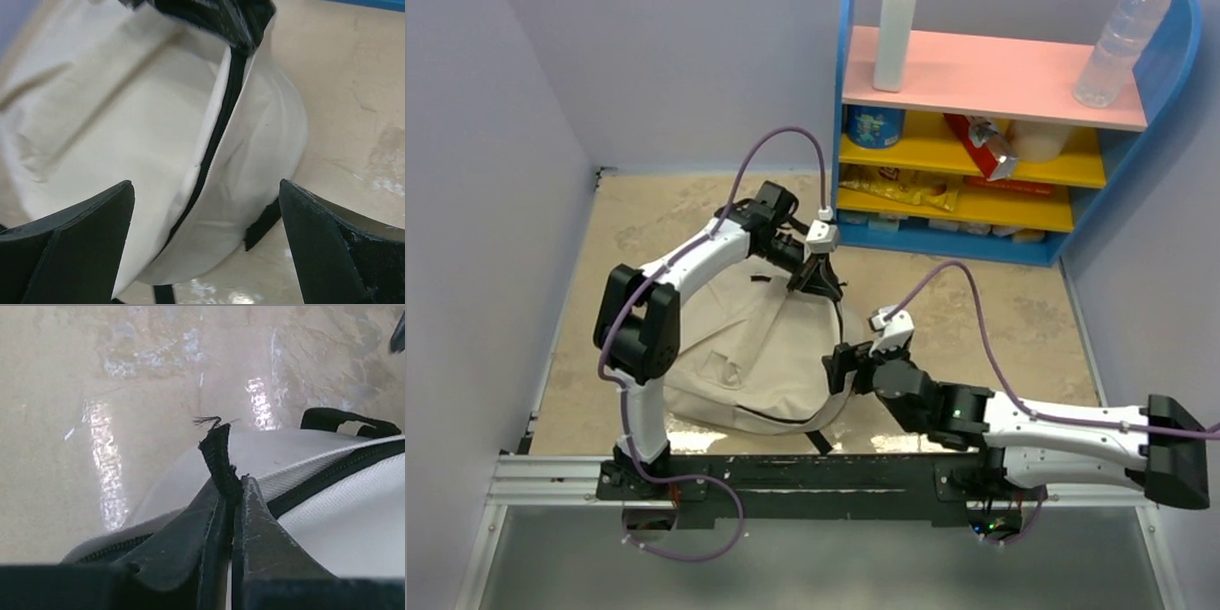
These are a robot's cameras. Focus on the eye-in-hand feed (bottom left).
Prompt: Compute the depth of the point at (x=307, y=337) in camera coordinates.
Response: Estimated at 340 millimeters.

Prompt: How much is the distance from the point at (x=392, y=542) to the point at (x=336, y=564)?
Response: ~30 millimeters

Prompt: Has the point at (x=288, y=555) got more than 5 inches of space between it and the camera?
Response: No.

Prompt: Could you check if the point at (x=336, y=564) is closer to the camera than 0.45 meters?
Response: Yes.

